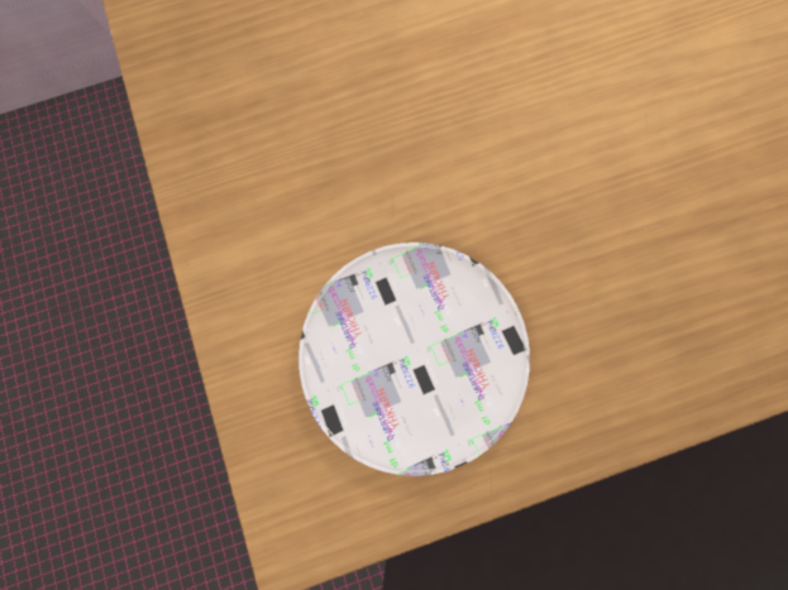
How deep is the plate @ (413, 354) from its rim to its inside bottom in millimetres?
14
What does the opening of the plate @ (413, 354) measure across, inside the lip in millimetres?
258
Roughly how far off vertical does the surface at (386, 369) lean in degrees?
90
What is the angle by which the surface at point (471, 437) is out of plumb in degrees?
69
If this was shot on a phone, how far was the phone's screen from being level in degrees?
9
